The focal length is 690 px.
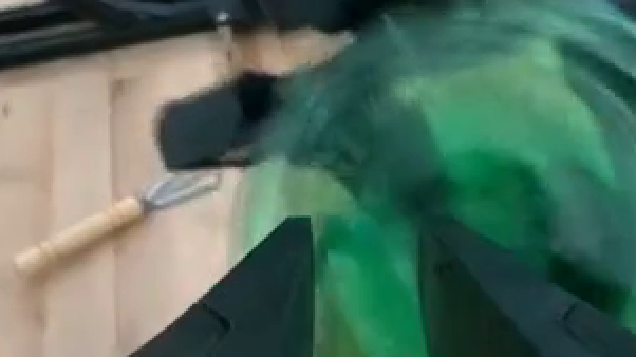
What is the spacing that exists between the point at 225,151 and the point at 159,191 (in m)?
0.335

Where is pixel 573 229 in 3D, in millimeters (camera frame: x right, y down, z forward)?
(41, 8, 112)

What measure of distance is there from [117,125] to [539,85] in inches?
19.54

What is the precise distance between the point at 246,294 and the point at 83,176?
19.15 inches

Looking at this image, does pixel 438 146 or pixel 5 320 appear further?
pixel 5 320

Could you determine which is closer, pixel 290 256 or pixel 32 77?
pixel 290 256

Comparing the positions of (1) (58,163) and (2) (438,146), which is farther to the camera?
(1) (58,163)

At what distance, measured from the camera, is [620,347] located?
0.067 m

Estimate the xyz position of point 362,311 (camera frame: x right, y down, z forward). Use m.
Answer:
(0.007, 0.021, 0.113)

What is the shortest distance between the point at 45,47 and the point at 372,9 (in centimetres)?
56.3

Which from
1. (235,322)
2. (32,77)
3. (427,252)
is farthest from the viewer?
(32,77)

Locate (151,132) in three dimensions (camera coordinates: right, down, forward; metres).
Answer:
(-0.137, -0.038, 0.557)

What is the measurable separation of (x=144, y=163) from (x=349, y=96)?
17.13 inches

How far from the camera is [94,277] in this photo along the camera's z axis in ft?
1.541

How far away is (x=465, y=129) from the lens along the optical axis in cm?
11.5

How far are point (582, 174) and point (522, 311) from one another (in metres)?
0.046

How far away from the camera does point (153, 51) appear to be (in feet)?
2.058

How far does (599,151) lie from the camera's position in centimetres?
11.3

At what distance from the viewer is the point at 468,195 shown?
113mm

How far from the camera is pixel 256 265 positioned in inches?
3.34

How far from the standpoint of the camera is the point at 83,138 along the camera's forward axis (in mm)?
558

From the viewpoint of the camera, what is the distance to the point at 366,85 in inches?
4.79

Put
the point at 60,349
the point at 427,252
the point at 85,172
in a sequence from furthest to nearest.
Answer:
1. the point at 85,172
2. the point at 60,349
3. the point at 427,252
